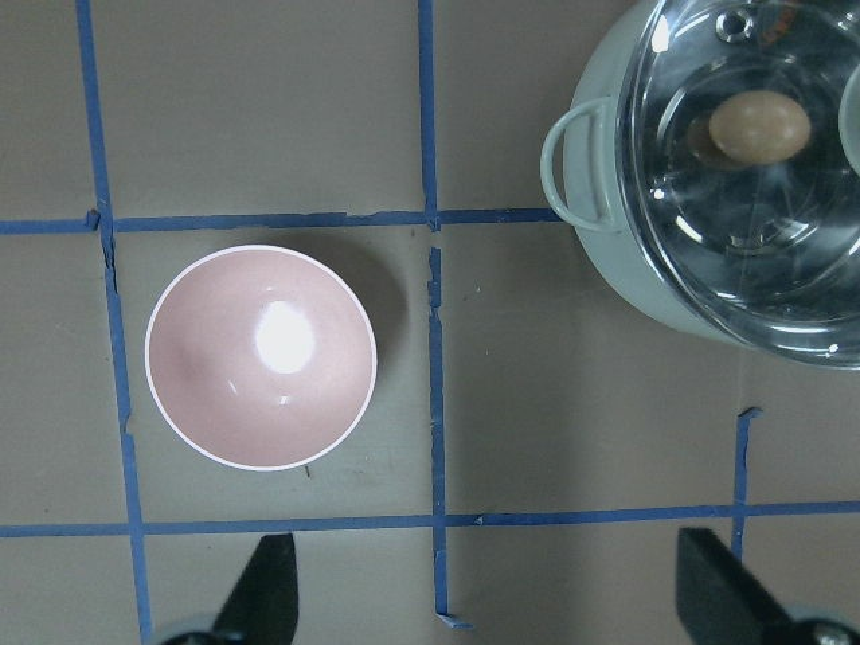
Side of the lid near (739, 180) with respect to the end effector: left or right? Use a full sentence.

For alignment with the lid near (739, 180), the direction of travel is right.

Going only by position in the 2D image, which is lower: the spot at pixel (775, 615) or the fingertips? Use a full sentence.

In the 2D image, the spot at pixel (775, 615) appears lower than the fingertips.

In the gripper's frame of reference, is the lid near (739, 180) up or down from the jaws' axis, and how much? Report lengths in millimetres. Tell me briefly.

Go 123 mm up.

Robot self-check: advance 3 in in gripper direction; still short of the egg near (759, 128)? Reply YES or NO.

YES.

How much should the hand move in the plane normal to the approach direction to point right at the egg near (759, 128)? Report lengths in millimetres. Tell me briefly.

Move the gripper 171 mm right and 147 mm up.

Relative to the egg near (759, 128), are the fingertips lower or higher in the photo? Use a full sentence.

In the photo, the fingertips appear lower than the egg near (759, 128).

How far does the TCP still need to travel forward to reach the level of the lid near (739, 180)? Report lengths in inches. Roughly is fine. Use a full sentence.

Only counting the approach direction, the lid near (739, 180) is forward of the fingertip plane by 10 in.

